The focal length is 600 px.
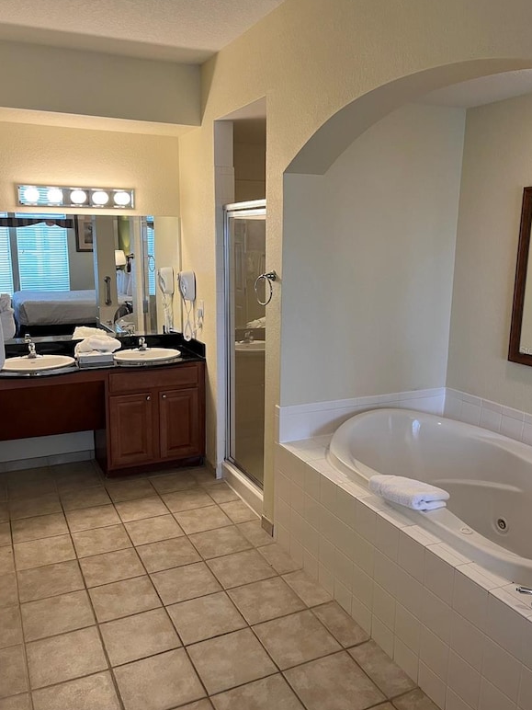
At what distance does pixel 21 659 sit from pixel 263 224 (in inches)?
93.1

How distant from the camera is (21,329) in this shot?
4.02m

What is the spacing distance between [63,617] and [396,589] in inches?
55.8

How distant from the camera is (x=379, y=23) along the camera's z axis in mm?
2154

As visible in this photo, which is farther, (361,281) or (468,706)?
(361,281)

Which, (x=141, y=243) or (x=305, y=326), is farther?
(x=141, y=243)

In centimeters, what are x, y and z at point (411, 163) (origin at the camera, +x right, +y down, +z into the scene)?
(79, -104, 325)

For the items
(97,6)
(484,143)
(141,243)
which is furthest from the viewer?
(141,243)

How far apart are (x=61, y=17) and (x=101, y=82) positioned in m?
0.59

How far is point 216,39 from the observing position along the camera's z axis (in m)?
3.20

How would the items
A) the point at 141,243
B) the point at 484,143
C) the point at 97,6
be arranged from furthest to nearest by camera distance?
the point at 141,243
the point at 484,143
the point at 97,6

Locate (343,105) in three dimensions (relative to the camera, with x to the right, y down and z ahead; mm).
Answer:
(308, -994, 2379)

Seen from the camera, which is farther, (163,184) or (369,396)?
(163,184)

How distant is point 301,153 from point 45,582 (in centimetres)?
232

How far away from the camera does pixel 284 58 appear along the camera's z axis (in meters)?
2.77

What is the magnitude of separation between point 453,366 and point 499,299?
1.70 ft

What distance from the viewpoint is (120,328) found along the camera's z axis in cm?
427

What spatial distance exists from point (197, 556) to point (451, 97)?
2.68 meters

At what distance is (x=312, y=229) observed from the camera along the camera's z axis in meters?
2.97

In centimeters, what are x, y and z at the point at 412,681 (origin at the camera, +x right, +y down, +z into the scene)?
(54, 120, 221)

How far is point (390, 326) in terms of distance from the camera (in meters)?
3.36

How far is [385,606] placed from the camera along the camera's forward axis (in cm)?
235

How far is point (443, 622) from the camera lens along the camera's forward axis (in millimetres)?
2037
